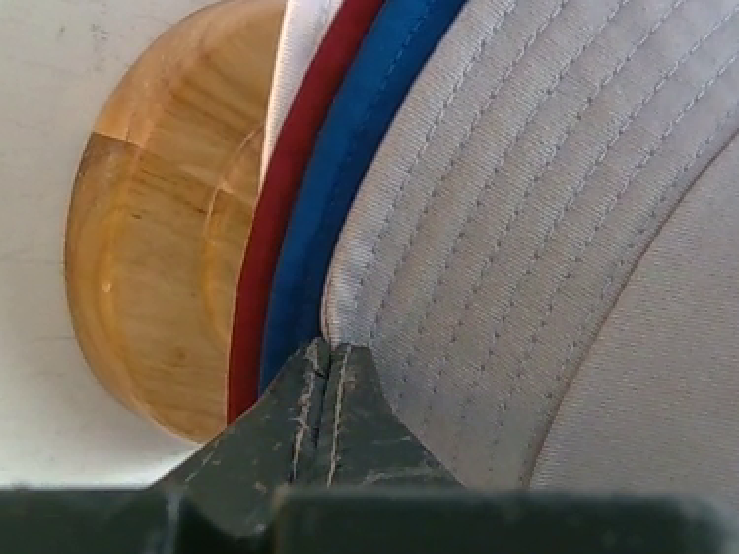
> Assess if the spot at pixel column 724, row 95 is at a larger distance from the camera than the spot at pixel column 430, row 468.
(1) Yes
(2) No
1
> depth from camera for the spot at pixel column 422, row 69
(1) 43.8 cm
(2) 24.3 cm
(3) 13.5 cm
3
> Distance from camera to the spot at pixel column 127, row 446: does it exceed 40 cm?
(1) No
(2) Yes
1
